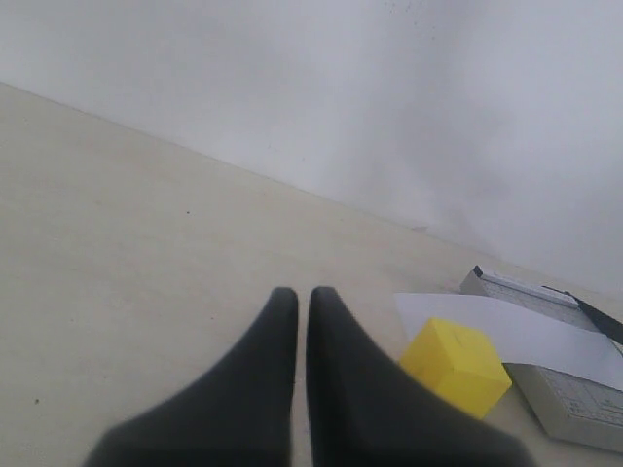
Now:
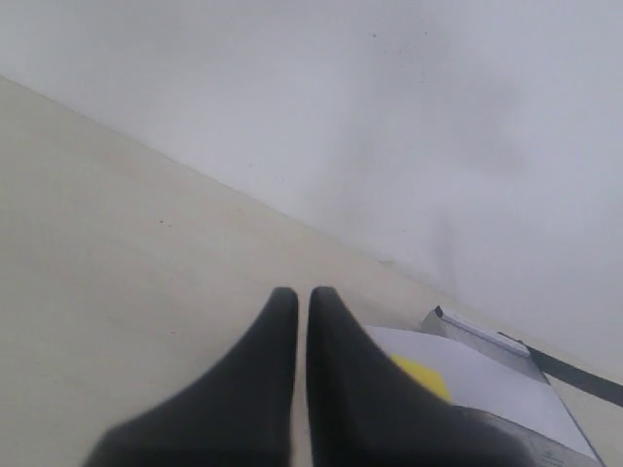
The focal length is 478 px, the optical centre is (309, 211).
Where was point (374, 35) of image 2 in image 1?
out of view
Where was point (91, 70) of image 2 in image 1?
[100, 72]
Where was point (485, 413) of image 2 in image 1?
[535, 367]
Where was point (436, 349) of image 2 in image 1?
[478, 309]
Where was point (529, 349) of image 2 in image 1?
[577, 300]
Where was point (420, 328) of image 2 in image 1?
[459, 290]
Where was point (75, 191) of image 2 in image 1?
[98, 192]
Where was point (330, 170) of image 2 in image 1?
[349, 141]
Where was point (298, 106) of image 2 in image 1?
[308, 79]
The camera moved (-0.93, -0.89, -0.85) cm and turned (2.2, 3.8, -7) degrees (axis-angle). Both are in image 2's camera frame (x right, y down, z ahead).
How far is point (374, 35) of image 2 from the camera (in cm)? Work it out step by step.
In image 1: out of view, so can't triangulate
Estimated depth ≈ 61.5 cm
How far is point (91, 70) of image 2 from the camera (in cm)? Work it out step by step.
In image 1: (100, 72)
Lens distortion: small
With the camera's turn undone = (100, 72) rotated by (-2.2, -3.8, 7) degrees = (82, 61)
Disparity in x = 82 − 91 = -9 px, too small to triangulate
Estimated depth ≈ 61.4 cm
